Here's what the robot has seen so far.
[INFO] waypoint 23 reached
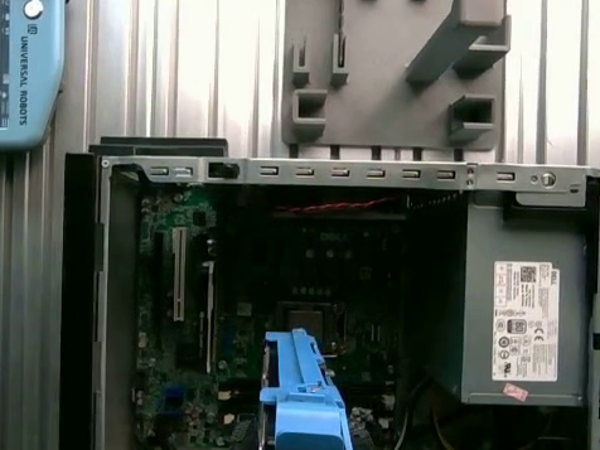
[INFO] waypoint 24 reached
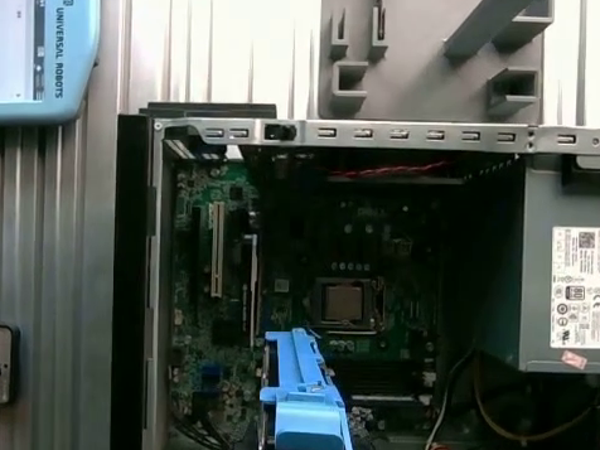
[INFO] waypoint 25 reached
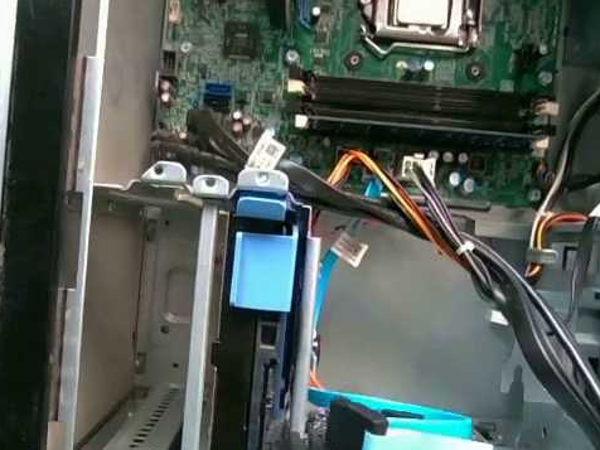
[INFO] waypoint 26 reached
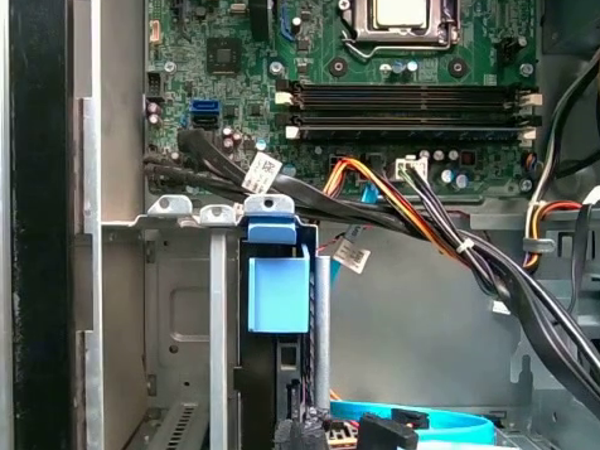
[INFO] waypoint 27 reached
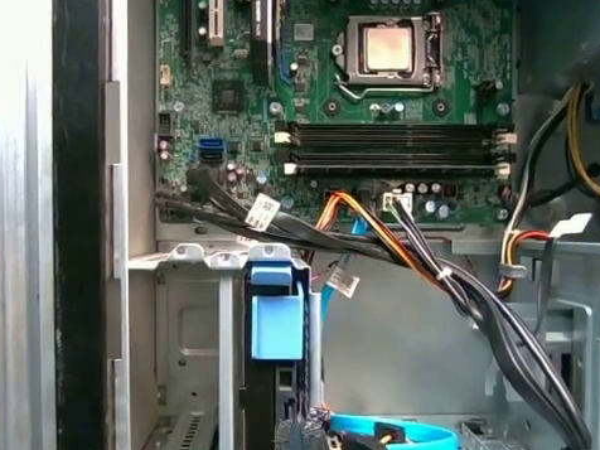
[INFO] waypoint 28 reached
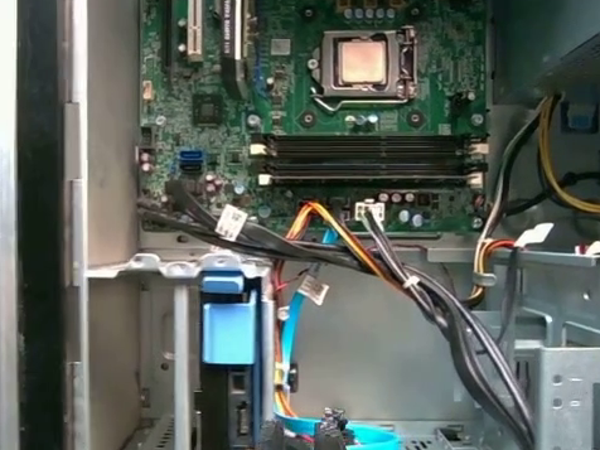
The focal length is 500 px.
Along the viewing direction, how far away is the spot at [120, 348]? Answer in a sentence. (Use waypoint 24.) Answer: Measured from the camera, the spot at [120, 348] is 29.4 cm away.
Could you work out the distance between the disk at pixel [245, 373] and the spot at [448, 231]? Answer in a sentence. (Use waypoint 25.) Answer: Measured in 3D, the distance from the disk at pixel [245, 373] to the spot at [448, 231] is 13.7 cm.
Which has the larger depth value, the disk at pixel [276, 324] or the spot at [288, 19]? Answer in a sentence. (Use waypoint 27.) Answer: When the disk at pixel [276, 324] and the spot at [288, 19] are compared by camera distance, the farther is the spot at [288, 19].
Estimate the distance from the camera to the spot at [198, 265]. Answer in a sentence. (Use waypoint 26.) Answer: The depth at the spot at [198, 265] is 32.2 cm.
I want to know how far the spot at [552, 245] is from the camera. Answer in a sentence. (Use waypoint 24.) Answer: The spot at [552, 245] has a depth from the camera of 32.6 cm.
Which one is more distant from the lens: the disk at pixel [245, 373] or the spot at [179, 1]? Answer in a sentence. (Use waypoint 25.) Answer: Of the disk at pixel [245, 373] and the spot at [179, 1], the more distant from the viewpoint is the spot at [179, 1].
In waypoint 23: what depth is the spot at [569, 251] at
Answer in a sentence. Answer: Looking through the camera, the spot at [569, 251] is about 33.1 cm away.
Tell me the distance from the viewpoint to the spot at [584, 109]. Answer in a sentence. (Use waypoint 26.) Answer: The range from the camera to the spot at [584, 109] is 33.0 cm.
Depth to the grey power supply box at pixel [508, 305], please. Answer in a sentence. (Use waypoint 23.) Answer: The picture puts the grey power supply box at pixel [508, 305] at a depth of 32.8 cm.
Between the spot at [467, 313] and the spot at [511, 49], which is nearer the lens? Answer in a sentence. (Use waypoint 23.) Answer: In the comparison between the spot at [511, 49] and the spot at [467, 313], the closer to the camera is the spot at [467, 313].
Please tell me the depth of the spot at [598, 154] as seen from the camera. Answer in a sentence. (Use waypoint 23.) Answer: The picture puts the spot at [598, 154] at a depth of 49.7 cm.
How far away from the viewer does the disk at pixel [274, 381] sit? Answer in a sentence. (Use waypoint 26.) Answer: The disk at pixel [274, 381] has a depth from the camera of 17.5 cm.
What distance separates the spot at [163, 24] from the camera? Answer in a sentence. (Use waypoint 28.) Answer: The spot at [163, 24] sits 34.9 cm from the camera.
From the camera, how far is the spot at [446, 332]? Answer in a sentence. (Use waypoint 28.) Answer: In camera coordinates, the spot at [446, 332] has a depth of 28.8 cm.
